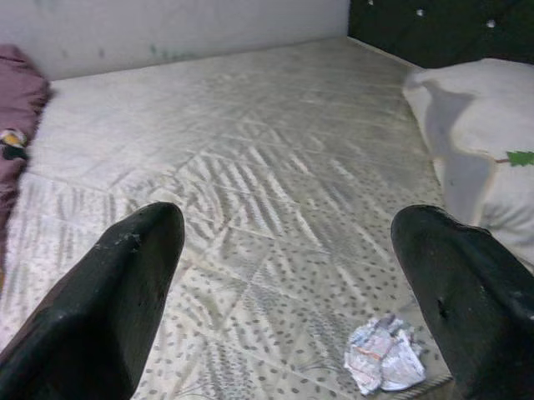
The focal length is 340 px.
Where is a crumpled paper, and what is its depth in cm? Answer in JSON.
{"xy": [386, 365], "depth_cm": 37.5}
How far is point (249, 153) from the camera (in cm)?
77.2
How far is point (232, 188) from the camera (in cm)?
67.4
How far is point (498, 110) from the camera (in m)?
0.574
